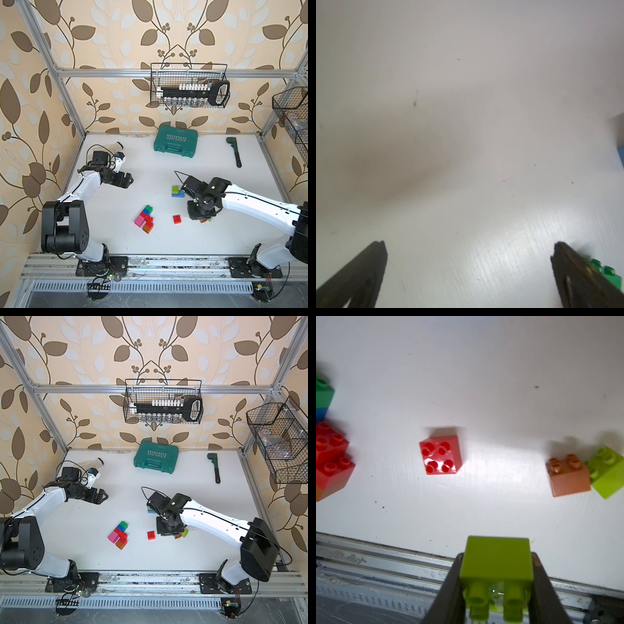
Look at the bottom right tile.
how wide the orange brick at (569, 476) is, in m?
Something like 0.031 meters.
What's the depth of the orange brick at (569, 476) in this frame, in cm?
Somewhere near 14.3 centimeters.
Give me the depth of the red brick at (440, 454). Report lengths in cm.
It's roughly 16.1 centimeters from the lens.
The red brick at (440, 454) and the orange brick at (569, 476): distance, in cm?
They're about 11.5 centimeters apart.
